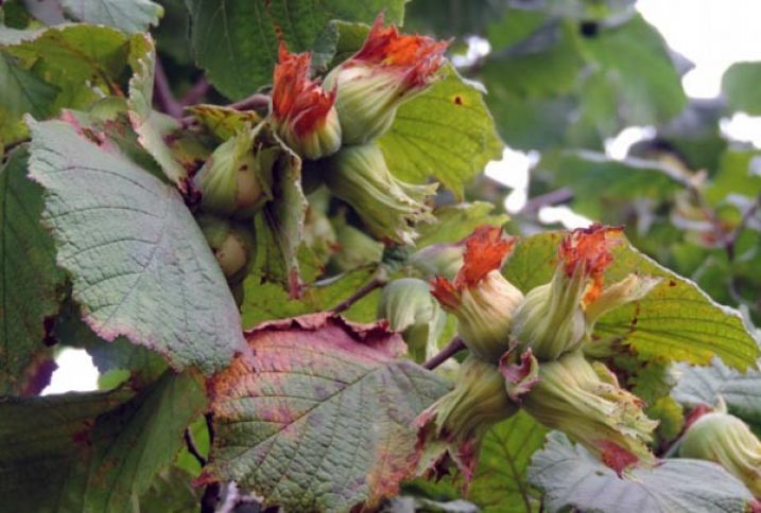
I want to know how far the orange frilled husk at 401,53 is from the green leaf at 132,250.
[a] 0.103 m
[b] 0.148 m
a
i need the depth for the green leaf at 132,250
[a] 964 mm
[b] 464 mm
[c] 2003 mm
b
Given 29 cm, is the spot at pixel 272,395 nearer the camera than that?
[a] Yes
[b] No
b
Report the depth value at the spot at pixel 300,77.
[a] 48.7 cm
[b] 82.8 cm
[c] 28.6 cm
a
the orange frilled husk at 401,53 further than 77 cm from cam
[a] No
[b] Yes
a
